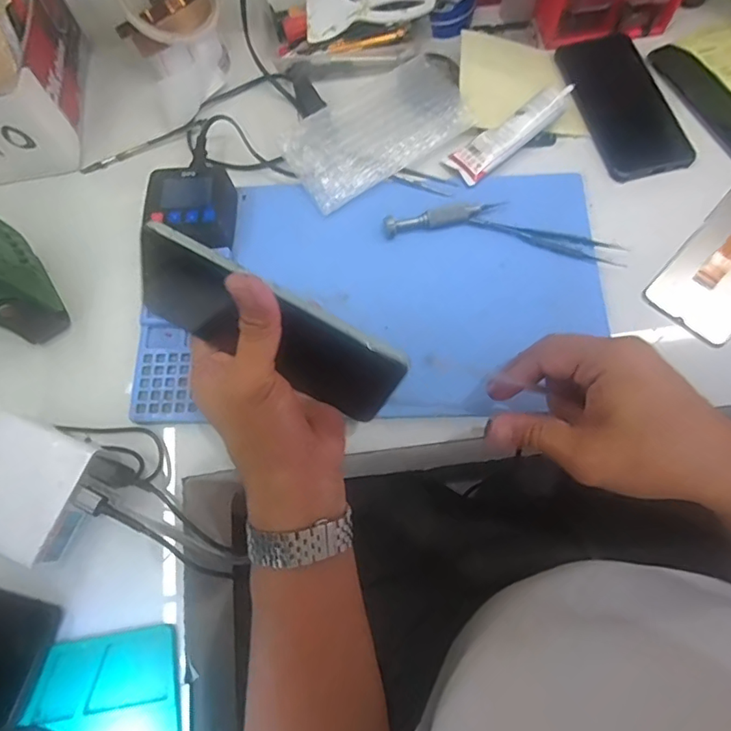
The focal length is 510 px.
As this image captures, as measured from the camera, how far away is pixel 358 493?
0.54m

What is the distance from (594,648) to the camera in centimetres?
30.5

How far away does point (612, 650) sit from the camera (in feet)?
0.98

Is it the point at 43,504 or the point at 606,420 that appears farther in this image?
the point at 43,504

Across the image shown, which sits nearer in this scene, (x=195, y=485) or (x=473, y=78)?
(x=195, y=485)

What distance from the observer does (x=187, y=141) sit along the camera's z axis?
50.2 centimetres

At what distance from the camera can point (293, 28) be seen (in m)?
0.52

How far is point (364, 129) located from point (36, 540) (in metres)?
0.42

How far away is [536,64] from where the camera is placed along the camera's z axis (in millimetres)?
509

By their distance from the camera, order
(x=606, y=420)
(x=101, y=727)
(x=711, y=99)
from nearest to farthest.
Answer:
(x=606, y=420), (x=101, y=727), (x=711, y=99)

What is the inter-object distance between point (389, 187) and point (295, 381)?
8.83 inches

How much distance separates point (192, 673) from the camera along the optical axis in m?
0.35

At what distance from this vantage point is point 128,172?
499 mm

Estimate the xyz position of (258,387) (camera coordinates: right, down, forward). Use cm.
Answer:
(-5.6, 1.2, 26.9)

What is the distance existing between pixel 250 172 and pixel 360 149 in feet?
0.35

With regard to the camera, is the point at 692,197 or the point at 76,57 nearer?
the point at 692,197

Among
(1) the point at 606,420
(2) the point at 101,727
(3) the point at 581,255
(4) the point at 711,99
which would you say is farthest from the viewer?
(4) the point at 711,99

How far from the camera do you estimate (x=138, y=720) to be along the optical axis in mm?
335

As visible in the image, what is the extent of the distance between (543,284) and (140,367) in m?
0.34

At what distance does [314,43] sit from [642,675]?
1.913ft

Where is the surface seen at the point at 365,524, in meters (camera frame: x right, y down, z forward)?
(0.000, 0.167, 0.540)

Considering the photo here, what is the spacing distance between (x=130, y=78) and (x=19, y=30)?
15.0 centimetres

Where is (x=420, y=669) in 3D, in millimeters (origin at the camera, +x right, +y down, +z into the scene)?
(54, 302, 507)
